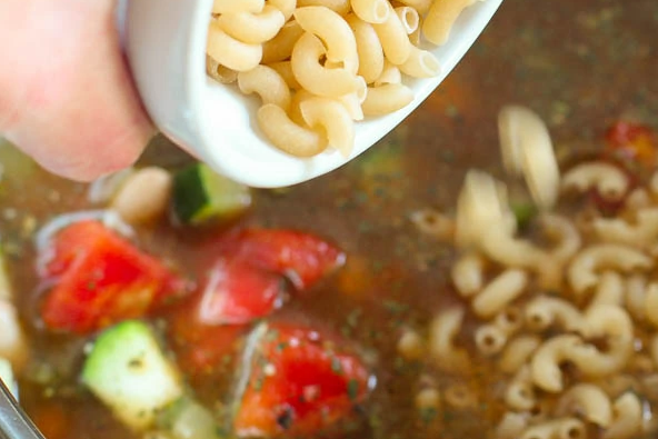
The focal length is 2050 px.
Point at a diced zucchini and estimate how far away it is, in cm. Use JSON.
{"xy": [131, 373], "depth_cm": 32.2}
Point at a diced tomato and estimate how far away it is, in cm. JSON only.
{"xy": [101, 279], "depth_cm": 32.7}
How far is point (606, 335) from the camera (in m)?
0.33
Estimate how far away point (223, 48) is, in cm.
27.2
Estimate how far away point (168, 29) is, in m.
0.26
